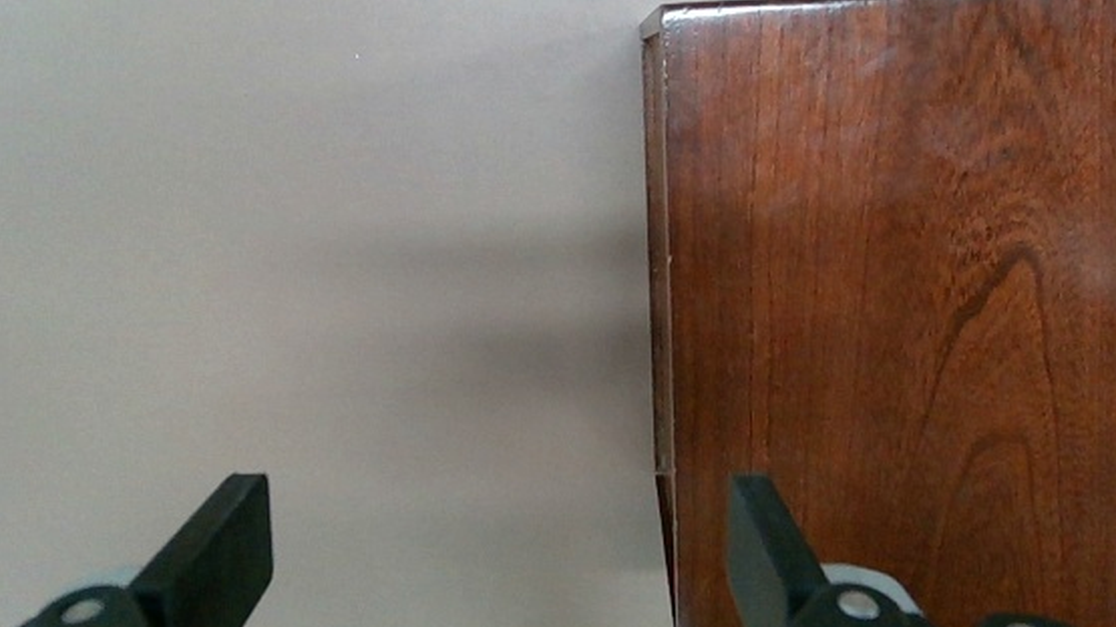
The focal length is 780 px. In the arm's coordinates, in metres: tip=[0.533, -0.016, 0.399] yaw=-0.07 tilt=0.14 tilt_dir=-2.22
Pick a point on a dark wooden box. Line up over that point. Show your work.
Dark wooden box: pixel (925, 312)
Where the gripper would land: (576, 172)
Gap right in the image ≈ 0.168 m
Gap up in the image ≈ -0.030 m
Image right, in the arm's axes = (cos(yaw), sin(yaw)) = (cos(-0.07), sin(-0.07)) = (0.998, -0.070)
Image up, in the arm's axes = (-sin(yaw), cos(yaw)) = (0.070, 0.998)
Move = gap right × image right + gap up × image up = 0.168 × (0.998, -0.070) + (-0.030) × (0.070, 0.998) = (0.166, -0.042) m
Goal = tip + move = (0.533, -0.016) + (0.166, -0.042) = (0.699, -0.058) m
Distance to move = √(0.166² + (-0.042)²) = 0.171 m
Already lined up (within 0.02 m)? 0.171 ≥ 0.02, so no
